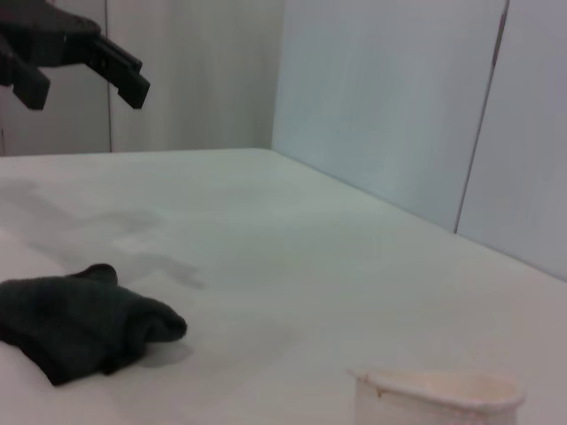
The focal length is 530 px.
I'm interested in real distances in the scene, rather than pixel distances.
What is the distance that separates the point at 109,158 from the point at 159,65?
904mm

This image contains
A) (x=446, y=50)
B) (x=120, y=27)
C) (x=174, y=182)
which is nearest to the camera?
(x=446, y=50)

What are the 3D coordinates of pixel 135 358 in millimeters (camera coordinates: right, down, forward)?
(-87, 82, 308)

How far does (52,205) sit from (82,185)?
6.7cm

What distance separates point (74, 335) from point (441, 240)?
37.8cm

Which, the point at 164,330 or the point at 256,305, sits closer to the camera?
the point at 164,330

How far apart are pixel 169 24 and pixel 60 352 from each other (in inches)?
51.61

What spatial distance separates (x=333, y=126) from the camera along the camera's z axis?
0.727m

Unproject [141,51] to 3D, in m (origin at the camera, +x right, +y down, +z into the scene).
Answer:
(-0.441, -0.484, 1.610)

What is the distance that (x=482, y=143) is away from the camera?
0.539m

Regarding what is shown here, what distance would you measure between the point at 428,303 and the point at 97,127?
1.667 meters

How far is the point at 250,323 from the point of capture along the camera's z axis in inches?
14.35

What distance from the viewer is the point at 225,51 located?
125.8cm

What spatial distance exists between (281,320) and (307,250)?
0.423 ft

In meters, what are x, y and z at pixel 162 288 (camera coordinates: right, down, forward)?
(-0.095, 0.055, 0.401)

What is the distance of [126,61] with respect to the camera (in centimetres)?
37.6

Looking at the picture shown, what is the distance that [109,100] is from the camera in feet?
6.202

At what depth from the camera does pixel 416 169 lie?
0.612 m

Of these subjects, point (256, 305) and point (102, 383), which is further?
point (256, 305)

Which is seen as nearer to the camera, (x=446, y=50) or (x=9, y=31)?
(x=9, y=31)

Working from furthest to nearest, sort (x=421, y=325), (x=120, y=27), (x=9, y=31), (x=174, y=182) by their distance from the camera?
(x=120, y=27) → (x=174, y=182) → (x=421, y=325) → (x=9, y=31)

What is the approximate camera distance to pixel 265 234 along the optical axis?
0.521 m

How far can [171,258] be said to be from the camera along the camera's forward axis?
1.473 ft
